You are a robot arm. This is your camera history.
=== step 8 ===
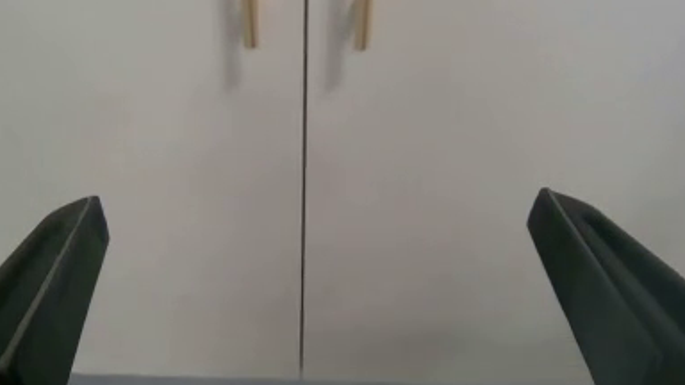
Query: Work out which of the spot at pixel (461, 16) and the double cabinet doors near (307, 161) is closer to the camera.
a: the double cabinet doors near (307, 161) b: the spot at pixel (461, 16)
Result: b
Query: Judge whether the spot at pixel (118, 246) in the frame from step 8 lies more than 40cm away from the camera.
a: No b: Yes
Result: b
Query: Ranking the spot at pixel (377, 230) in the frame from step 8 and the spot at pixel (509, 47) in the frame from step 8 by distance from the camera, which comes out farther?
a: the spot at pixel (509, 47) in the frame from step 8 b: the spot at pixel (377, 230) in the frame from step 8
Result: b
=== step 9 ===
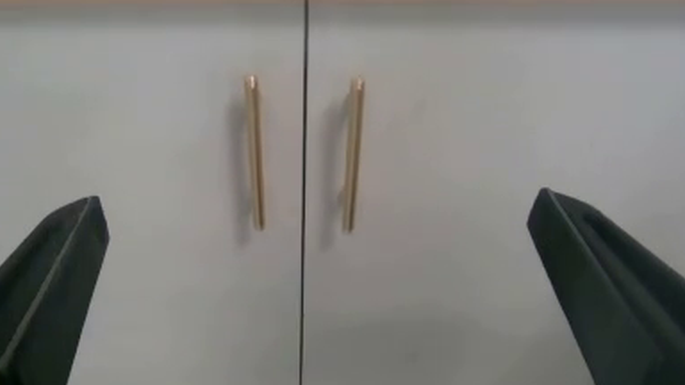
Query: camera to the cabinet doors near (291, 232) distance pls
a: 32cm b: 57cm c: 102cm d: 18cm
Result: b
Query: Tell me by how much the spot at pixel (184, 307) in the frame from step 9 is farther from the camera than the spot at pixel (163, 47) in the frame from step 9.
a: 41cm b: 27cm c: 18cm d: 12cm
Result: c
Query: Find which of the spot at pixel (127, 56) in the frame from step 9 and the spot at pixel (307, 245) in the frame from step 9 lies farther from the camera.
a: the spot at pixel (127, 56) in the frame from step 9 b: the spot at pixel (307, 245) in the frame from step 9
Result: b
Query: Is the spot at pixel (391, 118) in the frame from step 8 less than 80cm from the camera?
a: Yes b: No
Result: a
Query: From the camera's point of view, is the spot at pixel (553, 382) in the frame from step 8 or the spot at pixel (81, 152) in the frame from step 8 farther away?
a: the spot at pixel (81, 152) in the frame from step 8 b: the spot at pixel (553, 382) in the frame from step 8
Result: b
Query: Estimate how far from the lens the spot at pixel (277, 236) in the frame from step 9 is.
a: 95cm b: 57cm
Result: b
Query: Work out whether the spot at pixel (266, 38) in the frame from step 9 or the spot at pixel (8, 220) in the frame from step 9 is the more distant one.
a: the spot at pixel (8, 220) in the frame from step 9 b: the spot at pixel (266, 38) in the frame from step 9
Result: a
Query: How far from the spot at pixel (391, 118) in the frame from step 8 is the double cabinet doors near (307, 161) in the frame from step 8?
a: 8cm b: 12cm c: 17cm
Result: a
